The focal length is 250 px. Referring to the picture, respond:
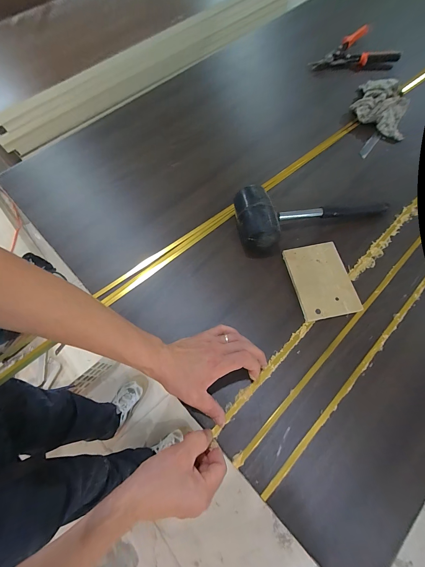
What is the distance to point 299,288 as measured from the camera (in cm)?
44.3

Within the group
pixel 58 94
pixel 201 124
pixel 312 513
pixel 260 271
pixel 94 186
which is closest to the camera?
pixel 312 513

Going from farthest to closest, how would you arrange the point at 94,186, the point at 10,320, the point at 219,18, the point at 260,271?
1. the point at 219,18
2. the point at 94,186
3. the point at 260,271
4. the point at 10,320

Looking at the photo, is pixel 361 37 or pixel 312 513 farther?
pixel 361 37

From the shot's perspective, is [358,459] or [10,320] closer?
[10,320]

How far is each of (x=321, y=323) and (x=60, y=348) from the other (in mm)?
1066

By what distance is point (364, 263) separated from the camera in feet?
1.538

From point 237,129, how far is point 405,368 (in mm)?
608

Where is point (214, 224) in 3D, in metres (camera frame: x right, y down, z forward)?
(0.005, -0.122, 0.515)

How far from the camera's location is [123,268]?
470mm

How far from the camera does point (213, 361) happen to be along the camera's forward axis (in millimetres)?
351

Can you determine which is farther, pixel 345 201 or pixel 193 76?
pixel 193 76

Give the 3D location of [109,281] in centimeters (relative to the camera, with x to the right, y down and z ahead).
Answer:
(-19.0, -0.3, 46.0)

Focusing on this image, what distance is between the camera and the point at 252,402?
14.85 inches

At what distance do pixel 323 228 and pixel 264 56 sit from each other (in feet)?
2.008

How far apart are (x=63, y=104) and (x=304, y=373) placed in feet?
5.394

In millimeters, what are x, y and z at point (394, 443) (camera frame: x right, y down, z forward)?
(256, 226, 351)

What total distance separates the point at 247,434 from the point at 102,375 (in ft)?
3.376

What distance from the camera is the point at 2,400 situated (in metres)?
0.504

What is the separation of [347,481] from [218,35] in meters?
2.246

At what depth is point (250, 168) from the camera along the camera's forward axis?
1.870 feet

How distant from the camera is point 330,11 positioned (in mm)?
781

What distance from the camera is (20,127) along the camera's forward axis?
4.003 feet
